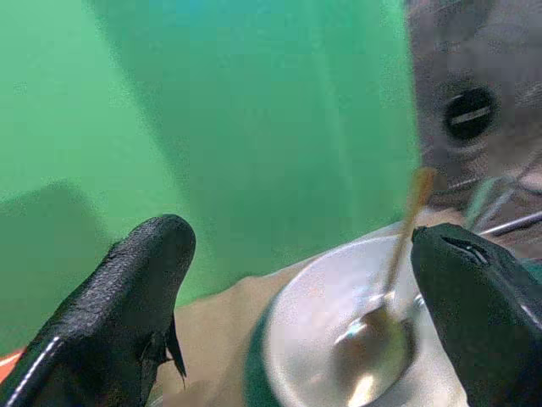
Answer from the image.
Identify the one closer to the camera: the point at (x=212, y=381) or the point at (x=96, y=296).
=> The point at (x=96, y=296)
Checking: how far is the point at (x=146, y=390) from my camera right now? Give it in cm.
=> ~7 cm
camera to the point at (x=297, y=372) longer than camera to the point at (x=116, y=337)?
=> Yes
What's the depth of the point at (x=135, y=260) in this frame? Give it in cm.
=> ~7 cm
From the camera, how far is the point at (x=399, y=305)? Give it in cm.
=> ~24 cm
